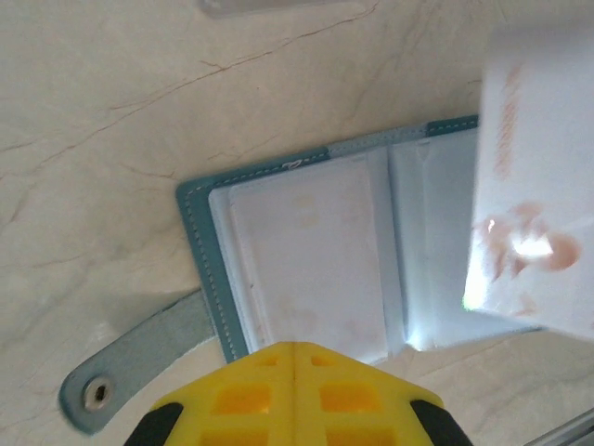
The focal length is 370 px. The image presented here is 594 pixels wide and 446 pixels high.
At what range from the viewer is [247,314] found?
0.455 ft

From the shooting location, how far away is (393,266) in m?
0.15

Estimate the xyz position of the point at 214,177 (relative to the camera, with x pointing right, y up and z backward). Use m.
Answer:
(-0.026, 0.016, -0.125)

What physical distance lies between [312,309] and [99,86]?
0.11 meters

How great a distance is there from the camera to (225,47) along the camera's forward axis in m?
0.12

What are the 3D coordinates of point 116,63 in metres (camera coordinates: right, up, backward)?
(-0.053, 0.049, -0.110)

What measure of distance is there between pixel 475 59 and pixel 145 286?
0.16 metres

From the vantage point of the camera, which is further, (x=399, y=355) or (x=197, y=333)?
(x=399, y=355)

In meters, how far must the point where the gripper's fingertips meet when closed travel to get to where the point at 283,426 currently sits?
0.04

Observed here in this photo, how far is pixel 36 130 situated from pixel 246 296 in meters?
0.09

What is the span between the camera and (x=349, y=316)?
0.496ft

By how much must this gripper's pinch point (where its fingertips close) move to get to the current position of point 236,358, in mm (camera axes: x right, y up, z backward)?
(-23, -18, -53)

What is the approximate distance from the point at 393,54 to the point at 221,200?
0.281 feet

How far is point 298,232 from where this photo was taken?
5.30 inches

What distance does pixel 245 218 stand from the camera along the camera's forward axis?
0.13 meters

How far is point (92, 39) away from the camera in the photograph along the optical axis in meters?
0.11

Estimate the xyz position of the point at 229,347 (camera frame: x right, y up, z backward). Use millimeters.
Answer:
(-24, -49, -143)

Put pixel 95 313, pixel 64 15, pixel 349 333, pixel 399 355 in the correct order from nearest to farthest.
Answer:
pixel 64 15, pixel 95 313, pixel 349 333, pixel 399 355

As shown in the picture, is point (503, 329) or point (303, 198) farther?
point (503, 329)

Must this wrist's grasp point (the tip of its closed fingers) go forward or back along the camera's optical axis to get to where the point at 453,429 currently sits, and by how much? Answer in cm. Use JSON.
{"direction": "back", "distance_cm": 3.7}

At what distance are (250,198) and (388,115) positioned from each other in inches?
2.58

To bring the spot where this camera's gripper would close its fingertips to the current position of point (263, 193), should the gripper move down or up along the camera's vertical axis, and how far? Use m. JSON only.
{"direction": "up", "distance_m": 0.046}

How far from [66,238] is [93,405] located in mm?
53

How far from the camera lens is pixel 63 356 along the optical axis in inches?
5.04

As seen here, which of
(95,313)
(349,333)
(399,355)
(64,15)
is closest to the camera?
(64,15)

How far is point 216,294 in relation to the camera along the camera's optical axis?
13.5 centimetres

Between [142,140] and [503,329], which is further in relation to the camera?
[503,329]
